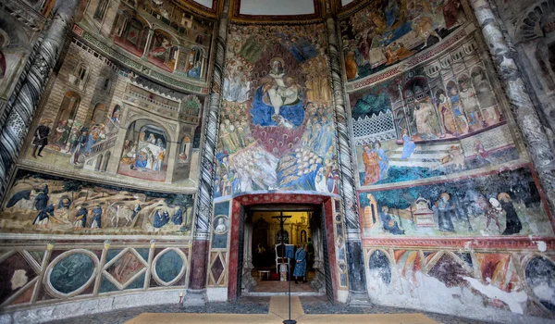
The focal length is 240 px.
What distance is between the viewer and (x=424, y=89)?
699 cm

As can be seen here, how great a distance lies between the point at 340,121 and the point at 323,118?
2.22 ft

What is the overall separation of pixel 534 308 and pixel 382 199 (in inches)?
137

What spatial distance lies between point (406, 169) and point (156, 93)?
796 centimetres

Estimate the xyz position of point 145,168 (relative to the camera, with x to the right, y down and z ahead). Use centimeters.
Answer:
(-386, 20, 705)

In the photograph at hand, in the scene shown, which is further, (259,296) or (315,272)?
(315,272)

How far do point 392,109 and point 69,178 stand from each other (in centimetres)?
893

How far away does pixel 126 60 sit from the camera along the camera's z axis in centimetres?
723

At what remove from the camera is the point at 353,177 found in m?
7.62

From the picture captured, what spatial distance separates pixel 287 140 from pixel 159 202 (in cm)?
446

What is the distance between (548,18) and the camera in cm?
497

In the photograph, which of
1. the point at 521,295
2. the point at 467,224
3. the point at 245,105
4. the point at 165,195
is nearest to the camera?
the point at 521,295

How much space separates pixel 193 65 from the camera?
8.77 m

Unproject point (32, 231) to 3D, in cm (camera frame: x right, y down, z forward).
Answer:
(-513, 147, 505)

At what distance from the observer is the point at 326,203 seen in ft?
25.0

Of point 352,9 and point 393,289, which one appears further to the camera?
point 352,9

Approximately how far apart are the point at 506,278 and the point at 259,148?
6914mm

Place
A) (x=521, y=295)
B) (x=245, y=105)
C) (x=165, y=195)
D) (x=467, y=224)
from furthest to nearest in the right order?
1. (x=245, y=105)
2. (x=165, y=195)
3. (x=467, y=224)
4. (x=521, y=295)

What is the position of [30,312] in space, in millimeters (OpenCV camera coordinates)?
(-4882, 2966, 4750)

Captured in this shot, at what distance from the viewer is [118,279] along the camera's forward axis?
608 cm

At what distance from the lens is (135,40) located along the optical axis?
25.0ft

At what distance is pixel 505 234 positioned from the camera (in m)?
5.11

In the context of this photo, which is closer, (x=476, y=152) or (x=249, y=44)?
(x=476, y=152)
